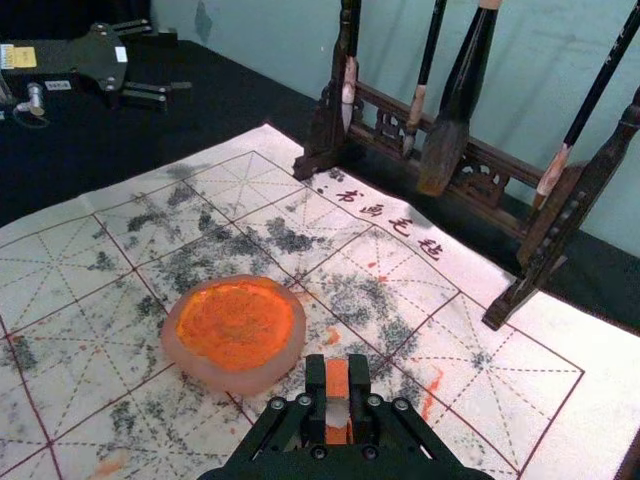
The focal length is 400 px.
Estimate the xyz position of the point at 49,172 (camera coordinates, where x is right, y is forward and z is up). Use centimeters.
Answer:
(-30.3, 44.1, 7.7)

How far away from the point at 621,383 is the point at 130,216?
43.0 cm

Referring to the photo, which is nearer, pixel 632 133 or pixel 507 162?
pixel 632 133

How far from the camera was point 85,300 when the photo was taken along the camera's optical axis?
12.33 inches

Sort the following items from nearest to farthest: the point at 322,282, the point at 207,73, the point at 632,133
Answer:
1. the point at 632,133
2. the point at 322,282
3. the point at 207,73

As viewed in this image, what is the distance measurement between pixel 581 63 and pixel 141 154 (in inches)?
18.25

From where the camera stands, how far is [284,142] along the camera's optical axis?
0.50m

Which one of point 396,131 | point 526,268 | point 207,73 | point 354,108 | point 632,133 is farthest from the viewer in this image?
point 207,73

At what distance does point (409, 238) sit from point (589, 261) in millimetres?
165

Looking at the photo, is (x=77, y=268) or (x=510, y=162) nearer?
(x=510, y=162)

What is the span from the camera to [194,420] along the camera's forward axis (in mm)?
249

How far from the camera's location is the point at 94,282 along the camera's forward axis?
327 mm

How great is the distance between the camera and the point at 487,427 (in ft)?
0.81

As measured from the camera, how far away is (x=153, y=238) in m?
0.37

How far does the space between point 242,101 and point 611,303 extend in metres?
0.52

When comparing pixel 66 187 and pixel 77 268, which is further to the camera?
pixel 66 187

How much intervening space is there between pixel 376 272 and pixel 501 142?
0.693 feet

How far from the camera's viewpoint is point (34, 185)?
42.1cm

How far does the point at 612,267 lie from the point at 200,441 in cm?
36.9

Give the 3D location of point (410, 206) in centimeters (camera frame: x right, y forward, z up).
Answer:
(9.5, 40.1, 3.4)

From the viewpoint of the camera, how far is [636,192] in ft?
1.13

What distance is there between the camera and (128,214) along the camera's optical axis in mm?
392

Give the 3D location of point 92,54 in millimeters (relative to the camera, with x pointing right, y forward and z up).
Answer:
(-198, 344, 164)
